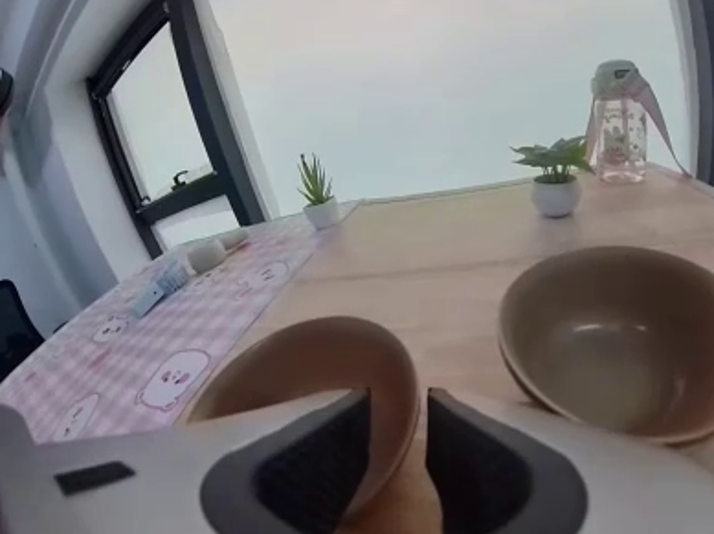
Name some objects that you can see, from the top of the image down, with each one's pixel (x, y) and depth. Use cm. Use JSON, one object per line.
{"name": "clear water bottle", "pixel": [621, 125], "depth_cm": 31.9}
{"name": "green potted plant", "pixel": [555, 191], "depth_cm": 29.0}
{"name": "green potted plant", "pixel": [320, 210], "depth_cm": 49.1}

